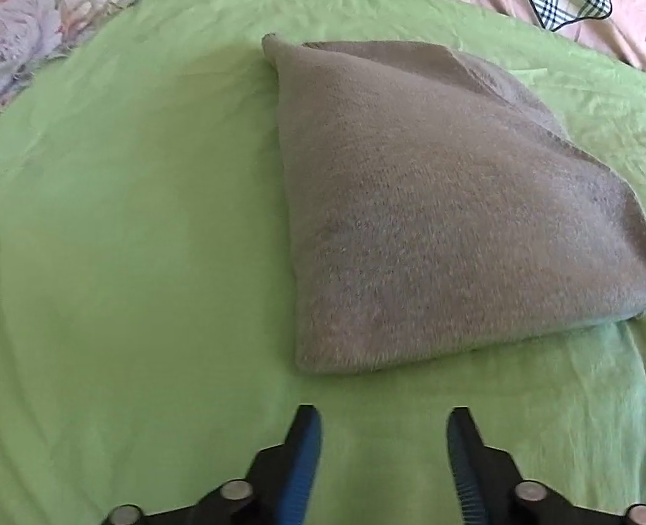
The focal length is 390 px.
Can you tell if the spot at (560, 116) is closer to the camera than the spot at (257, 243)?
Nope

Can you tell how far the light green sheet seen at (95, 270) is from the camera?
It's roughly 179 mm from the lens.

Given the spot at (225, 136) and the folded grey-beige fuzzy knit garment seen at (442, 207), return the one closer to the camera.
Looks like the folded grey-beige fuzzy knit garment seen at (442, 207).

